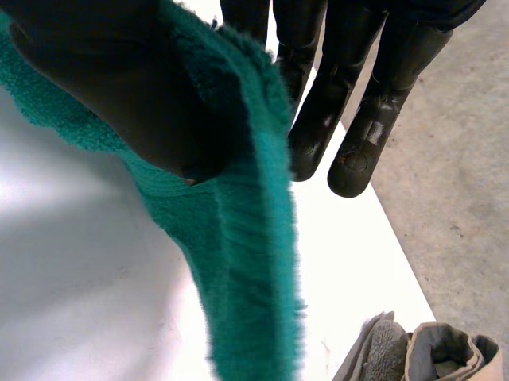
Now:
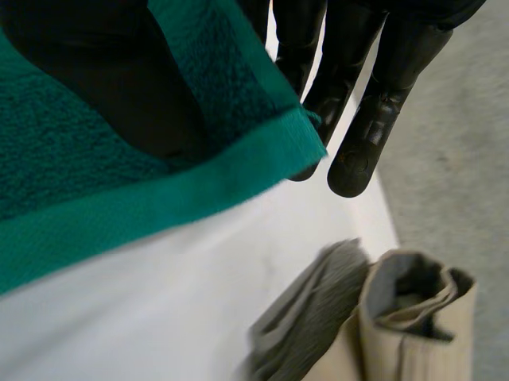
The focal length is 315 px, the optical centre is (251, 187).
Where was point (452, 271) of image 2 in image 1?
[478, 339]
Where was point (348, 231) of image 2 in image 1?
[382, 303]
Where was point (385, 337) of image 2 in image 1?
out of view
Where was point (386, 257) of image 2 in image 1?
[420, 330]
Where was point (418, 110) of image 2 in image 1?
[427, 188]
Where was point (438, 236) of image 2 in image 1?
[466, 297]
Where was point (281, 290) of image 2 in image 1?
[337, 366]
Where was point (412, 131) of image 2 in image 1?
[424, 205]
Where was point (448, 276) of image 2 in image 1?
[475, 345]
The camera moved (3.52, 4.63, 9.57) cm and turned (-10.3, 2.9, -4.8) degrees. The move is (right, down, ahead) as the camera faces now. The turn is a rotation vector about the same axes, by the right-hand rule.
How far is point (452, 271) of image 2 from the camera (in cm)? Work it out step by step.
In image 1: (478, 339)
Lens distortion: small
With the camera's turn undone = (478, 339) rotated by (10.3, -2.9, 4.8) degrees = (430, 286)
Disparity in x = 430 - 452 = -22 px
Pixels from centre = 430 - 251 = 179 px
Depth = (focal length * move right - pixels from centre * move ahead) / disparity = (315 * 3.52 - 179 * 9.57) / (-22) = (1108.8 - 1713.03) / (-22) = -604.23 / (-22) = 27.5 cm
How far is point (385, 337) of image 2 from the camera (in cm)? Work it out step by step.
In image 1: out of view, so can't triangulate
Depth ~ 18.6 cm
